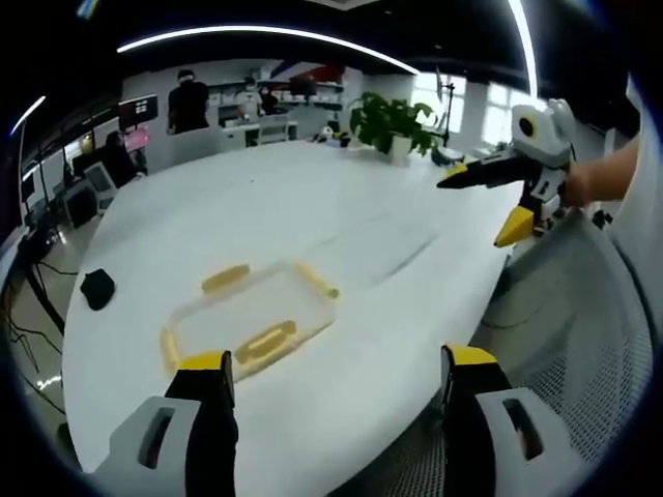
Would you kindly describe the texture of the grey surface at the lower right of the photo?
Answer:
It has a fine, mesh-like texture.
Find the distance between the point at (188, 302) and the camera. I need it in m. Roughly is fine. Leave out the unit.
Answer:
0.22
Please tell me whether the potted plant at pixel (388, 124) or the point at (337, 326) is farther from the camera.
Answer:
potted plant at pixel (388, 124)
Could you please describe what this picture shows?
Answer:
A wide-angle view from a gripper shows a long pale table with a clear, tan-edged tray-like object on it, a potted plant, another gripper at the right held by someone's hand, and people in the background of an office-like room.
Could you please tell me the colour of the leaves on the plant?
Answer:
Green.
Give the depth of the white table at pixel (259, 207) relative to the camera. I need it in m. Roughly is fine. Leave out the unit.
Answer:
0.42
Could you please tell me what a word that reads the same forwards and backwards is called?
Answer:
A word that reads the same forwards and backwards is called a palindrome.
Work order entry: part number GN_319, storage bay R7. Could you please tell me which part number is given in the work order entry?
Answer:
The part number given is GN_319.
Assess if the point at (171, 194) is at a larger distance from the camera than the point at (381, 75). Answer yes or no.
Answer:
no
